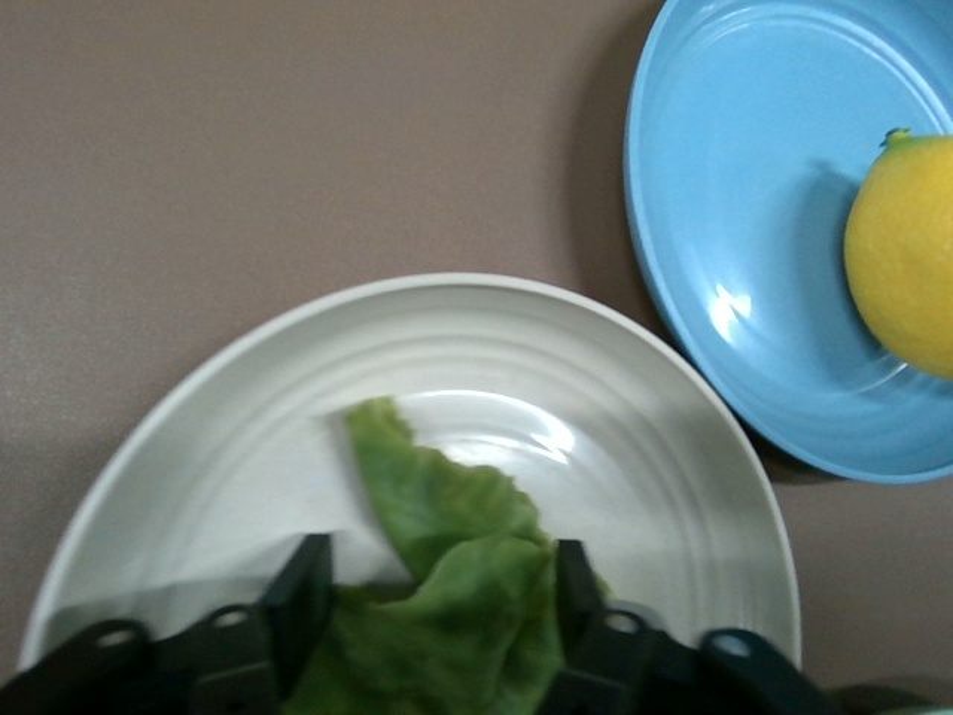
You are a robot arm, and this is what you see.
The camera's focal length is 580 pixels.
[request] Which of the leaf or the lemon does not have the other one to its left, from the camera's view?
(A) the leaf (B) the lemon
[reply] A
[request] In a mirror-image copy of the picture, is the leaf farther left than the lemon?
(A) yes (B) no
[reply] B
